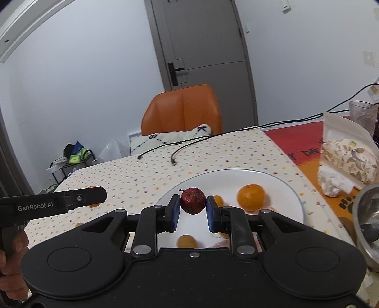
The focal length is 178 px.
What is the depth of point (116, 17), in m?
1.250
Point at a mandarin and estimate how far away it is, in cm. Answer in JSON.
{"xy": [251, 198], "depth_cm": 23.0}
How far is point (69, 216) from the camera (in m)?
0.322
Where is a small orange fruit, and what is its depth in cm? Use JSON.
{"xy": [187, 242], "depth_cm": 19.8}
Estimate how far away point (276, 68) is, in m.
1.093
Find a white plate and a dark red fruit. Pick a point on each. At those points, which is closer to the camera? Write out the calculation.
White plate: pixel (237, 172), depth ≈ 29.3 cm
Dark red fruit: pixel (193, 204), depth ≈ 12.9 cm
Depths: 12.9 < 29.3
Answer: dark red fruit
